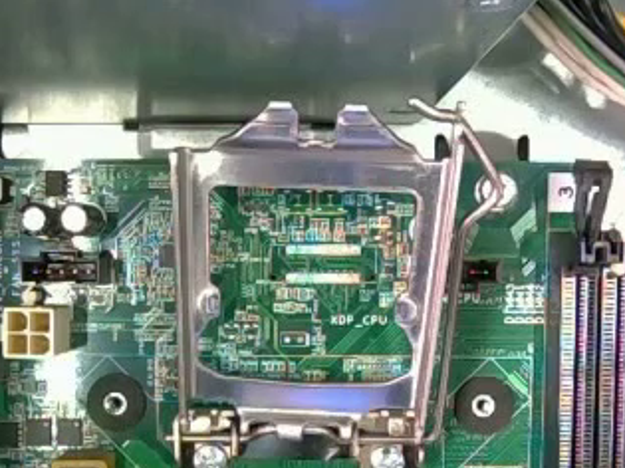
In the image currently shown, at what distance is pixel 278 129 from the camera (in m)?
0.127

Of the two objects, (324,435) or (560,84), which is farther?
(560,84)

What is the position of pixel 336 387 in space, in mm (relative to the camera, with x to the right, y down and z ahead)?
(5, 31, 155)

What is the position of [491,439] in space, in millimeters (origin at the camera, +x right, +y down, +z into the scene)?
(37, 42, 160)

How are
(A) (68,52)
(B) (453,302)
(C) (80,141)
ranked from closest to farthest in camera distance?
(A) (68,52) → (B) (453,302) → (C) (80,141)

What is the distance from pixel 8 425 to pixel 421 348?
0.085 meters

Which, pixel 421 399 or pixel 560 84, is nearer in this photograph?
pixel 421 399

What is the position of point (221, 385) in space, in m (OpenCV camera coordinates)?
(-0.018, 0.030, 0.155)

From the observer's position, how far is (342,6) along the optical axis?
9.5 centimetres

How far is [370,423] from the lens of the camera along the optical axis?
15.4 cm

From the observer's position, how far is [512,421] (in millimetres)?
161

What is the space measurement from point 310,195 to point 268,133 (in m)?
0.034

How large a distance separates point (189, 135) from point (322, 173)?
0.146 feet

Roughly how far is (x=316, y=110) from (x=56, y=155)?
0.057 m

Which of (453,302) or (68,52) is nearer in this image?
(68,52)

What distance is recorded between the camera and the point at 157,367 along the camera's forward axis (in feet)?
0.518

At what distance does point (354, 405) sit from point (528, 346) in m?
0.038

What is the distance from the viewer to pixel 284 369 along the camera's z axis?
15.9 cm

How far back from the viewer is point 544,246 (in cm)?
16.2

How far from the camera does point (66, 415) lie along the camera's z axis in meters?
0.157

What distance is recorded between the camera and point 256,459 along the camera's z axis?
15.5 centimetres

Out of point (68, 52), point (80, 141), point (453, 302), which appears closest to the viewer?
point (68, 52)
